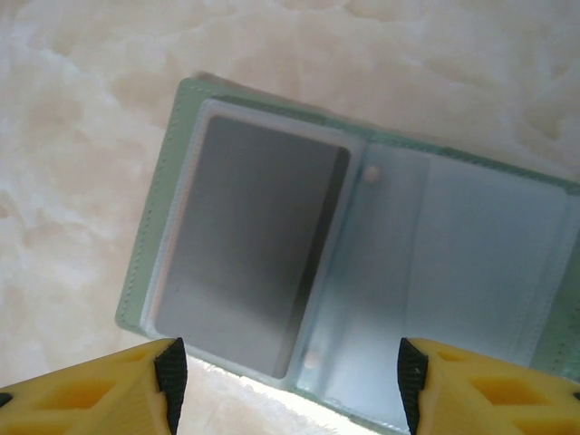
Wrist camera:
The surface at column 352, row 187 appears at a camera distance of 12.3 centimeters.
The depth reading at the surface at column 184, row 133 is 14.5 centimeters.
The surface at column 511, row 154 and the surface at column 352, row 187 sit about 5.6 centimeters from each other.
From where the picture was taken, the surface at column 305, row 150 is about 12.6 centimeters away.
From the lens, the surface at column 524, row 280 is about 11.3 centimeters away.
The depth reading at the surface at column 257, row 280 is 13.0 centimeters.
